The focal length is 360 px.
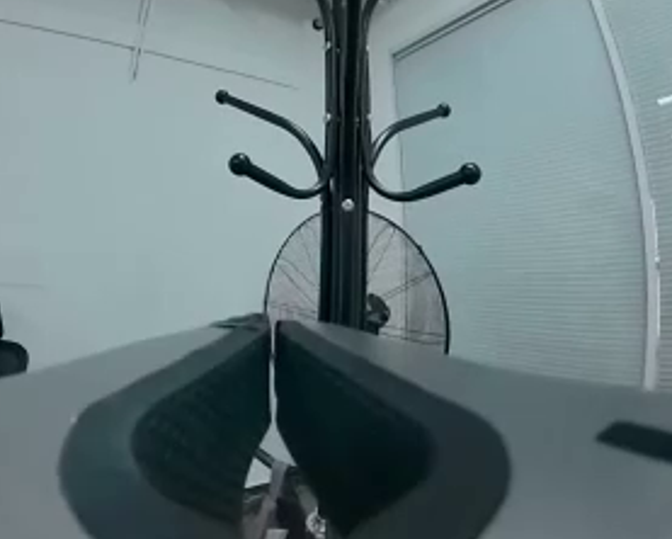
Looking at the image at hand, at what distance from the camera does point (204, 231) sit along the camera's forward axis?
1.53 m

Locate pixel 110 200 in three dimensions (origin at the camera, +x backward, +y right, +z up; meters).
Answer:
(-1.279, -0.900, 0.236)

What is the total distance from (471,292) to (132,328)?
1.41 metres

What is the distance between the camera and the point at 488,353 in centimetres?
156.9

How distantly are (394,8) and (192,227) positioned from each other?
167.0 centimetres

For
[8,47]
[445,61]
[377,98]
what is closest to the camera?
[8,47]

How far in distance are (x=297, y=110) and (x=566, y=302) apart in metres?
1.50

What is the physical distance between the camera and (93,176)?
4.020 feet

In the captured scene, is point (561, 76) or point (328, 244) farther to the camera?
point (561, 76)

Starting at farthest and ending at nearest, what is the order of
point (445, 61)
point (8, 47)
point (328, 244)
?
point (445, 61) > point (8, 47) > point (328, 244)

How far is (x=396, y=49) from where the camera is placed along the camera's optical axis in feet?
5.80

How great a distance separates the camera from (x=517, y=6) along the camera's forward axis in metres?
1.26

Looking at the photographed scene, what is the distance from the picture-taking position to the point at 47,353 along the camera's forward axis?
1184 millimetres

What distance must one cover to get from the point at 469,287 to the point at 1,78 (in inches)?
84.94

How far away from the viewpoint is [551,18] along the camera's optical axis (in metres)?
1.17

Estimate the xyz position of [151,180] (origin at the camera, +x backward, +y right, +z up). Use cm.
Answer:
(-137.2, -76.9, 34.2)

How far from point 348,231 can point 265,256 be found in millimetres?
1370

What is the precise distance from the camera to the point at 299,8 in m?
1.78

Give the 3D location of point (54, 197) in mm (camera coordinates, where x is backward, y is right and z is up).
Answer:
(-1144, -1078, 215)

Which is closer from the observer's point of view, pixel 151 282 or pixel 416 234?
pixel 151 282

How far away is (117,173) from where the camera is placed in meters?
1.28

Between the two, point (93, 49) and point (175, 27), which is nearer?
point (93, 49)

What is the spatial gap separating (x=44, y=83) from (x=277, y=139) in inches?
44.07
